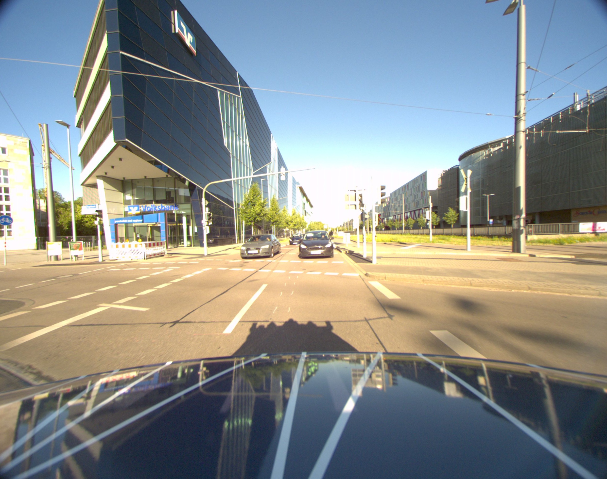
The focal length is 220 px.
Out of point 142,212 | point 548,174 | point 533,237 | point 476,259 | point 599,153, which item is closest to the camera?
point 476,259

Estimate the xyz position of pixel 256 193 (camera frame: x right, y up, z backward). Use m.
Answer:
(-5.29, 5.13, -25.26)

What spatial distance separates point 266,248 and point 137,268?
6323 millimetres

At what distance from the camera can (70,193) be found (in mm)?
14351

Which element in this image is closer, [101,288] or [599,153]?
[101,288]

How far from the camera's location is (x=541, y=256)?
8306mm

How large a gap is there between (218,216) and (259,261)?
16795mm

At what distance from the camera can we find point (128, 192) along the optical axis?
27072mm

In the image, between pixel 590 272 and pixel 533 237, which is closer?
pixel 590 272

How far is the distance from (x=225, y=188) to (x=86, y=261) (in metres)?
16.7

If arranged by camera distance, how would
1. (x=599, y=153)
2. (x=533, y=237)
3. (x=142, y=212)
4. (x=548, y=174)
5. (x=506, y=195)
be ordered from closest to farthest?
(x=533, y=237) → (x=142, y=212) → (x=599, y=153) → (x=548, y=174) → (x=506, y=195)

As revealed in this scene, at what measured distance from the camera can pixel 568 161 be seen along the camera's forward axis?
136 ft

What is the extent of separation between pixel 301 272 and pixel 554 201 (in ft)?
208

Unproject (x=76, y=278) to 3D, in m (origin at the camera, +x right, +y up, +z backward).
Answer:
(-9.04, -1.56, -8.94)

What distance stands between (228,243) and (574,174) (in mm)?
61206

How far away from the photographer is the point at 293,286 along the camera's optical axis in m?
6.49

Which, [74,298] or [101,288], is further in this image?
[101,288]

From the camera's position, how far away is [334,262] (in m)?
8.15

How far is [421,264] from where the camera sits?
24.1 feet

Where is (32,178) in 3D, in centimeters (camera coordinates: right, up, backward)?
(-3778, 846, -3138)

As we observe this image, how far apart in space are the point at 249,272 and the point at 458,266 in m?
7.22

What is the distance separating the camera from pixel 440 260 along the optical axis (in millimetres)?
7898

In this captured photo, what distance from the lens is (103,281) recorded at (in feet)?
26.5
